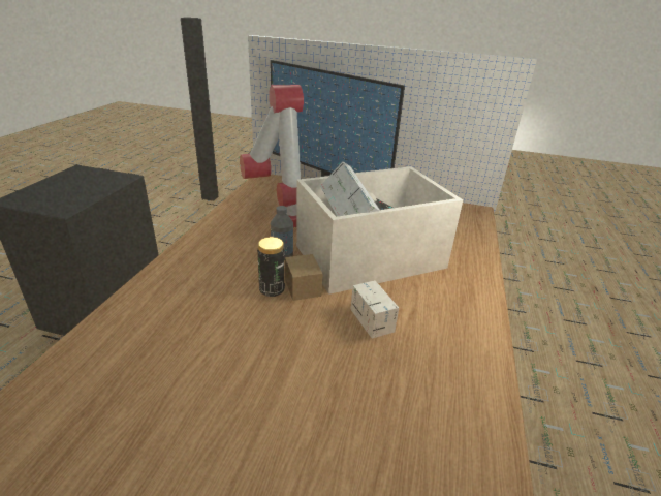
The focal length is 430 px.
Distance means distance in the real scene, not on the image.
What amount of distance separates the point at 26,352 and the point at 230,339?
169.2 cm

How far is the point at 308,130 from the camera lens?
5.086 feet

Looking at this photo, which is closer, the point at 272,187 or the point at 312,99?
the point at 312,99

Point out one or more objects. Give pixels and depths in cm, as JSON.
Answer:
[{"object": "bottle", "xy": [283, 229], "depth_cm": 120.0}, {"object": "box", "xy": [347, 192], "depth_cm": 111.3}, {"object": "monitor", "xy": [343, 118], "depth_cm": 142.6}]

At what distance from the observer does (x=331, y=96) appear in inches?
56.15

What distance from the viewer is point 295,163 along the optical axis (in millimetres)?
1359

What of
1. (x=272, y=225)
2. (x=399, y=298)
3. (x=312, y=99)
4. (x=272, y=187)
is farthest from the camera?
(x=272, y=187)

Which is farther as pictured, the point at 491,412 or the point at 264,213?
the point at 264,213

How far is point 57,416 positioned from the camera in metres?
0.78

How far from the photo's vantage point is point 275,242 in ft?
3.46

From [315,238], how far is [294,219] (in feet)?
0.91

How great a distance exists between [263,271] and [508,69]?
1.05 m

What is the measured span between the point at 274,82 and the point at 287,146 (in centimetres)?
38.3

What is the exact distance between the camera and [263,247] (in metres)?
1.03

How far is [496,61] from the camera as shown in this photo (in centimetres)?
139.8

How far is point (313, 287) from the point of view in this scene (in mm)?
1092

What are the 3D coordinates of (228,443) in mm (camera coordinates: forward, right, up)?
(746, -178, -342)

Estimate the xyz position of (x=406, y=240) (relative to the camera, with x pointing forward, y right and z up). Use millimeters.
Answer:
(1137, 202, 21)
